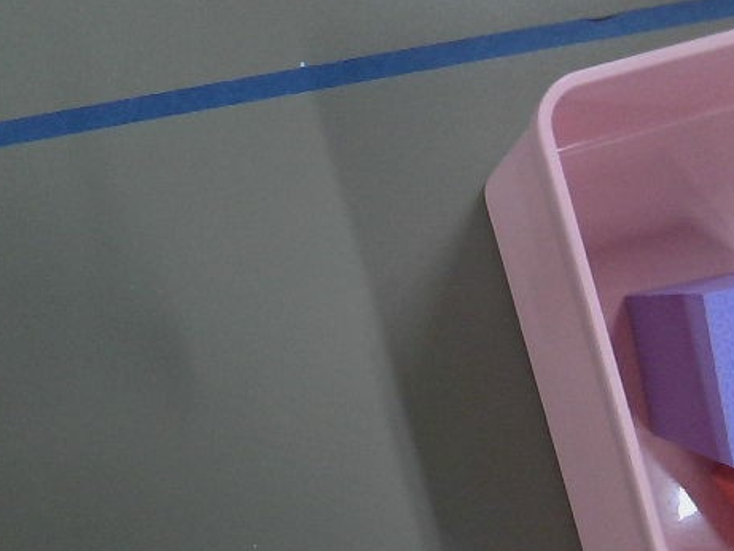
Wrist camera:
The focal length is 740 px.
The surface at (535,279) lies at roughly two hundred sixty-six millimetres from the camera.
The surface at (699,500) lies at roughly three hundred sixteen millimetres from the camera.
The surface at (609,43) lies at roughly three hundred twenty-four millimetres from the camera.
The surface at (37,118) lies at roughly three hundred one millimetres from the camera.
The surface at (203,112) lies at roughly three hundred seven millimetres from the camera.
